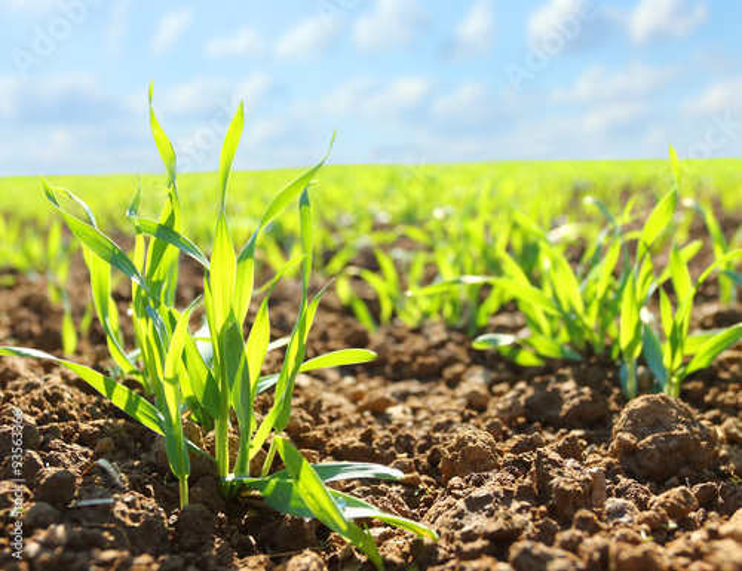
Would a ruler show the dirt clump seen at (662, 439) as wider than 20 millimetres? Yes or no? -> yes
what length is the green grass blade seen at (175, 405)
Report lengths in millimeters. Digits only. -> 74
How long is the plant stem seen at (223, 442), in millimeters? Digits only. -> 46
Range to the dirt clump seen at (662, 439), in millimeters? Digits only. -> 464
